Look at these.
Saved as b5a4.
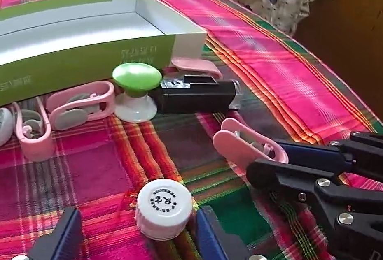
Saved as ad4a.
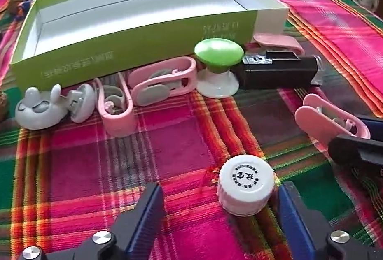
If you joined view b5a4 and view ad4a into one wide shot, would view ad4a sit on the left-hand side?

yes

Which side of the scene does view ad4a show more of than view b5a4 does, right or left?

left

